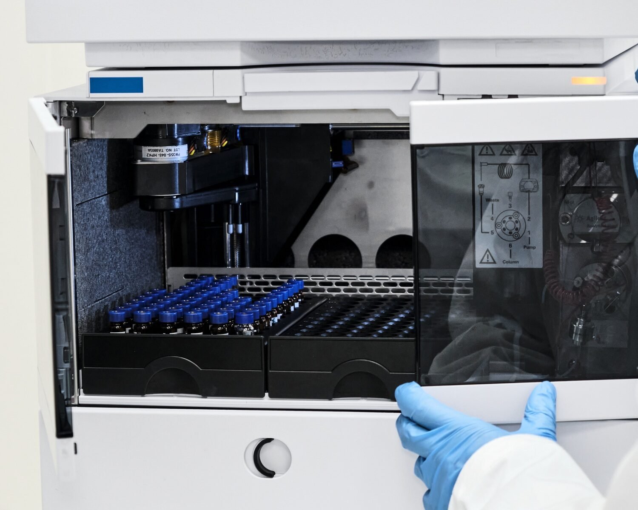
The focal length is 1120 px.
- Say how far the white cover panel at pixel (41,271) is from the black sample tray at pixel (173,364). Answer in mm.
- 118 mm
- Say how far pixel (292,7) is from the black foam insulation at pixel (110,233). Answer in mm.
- 240 mm
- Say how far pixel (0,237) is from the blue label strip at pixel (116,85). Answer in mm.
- 375 mm
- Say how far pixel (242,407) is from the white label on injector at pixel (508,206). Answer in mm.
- 214 mm
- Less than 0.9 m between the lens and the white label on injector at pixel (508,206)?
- Yep
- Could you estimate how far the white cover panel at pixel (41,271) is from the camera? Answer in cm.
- 66 cm
